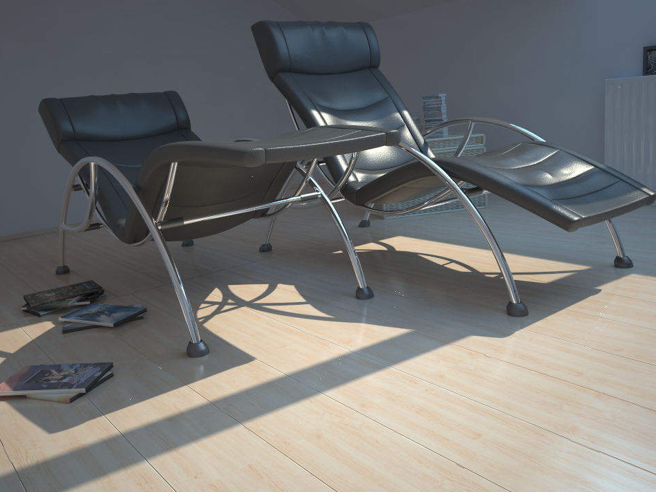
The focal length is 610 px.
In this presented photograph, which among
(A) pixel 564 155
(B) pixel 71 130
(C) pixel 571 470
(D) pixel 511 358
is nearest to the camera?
(C) pixel 571 470

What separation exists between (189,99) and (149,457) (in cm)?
438

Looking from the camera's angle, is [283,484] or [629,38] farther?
[629,38]

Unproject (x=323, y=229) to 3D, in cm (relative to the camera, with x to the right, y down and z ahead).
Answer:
(-3, -11, 401)

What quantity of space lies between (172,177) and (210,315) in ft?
2.10

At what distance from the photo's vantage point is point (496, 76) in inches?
183

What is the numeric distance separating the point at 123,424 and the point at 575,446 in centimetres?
114

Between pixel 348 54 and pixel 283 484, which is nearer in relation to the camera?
pixel 283 484

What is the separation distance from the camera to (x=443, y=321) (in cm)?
220

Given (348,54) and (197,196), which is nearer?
(197,196)

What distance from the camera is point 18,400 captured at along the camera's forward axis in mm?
1866

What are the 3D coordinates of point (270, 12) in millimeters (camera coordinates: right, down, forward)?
(-549, -2215, 5777)

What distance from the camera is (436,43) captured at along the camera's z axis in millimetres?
5035

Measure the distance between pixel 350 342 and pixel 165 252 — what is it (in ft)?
2.35

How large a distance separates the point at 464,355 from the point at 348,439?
0.57 meters

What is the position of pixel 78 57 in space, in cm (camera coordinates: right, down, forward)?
(-196, -148, 479)

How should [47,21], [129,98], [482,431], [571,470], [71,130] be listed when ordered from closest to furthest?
[571,470] < [482,431] < [71,130] < [129,98] < [47,21]

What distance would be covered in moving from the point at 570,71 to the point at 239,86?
115 inches

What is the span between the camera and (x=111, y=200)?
9.04 feet

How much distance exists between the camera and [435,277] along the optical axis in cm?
273

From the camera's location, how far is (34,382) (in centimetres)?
192

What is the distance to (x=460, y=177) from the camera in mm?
2327

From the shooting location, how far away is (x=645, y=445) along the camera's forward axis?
1348 mm
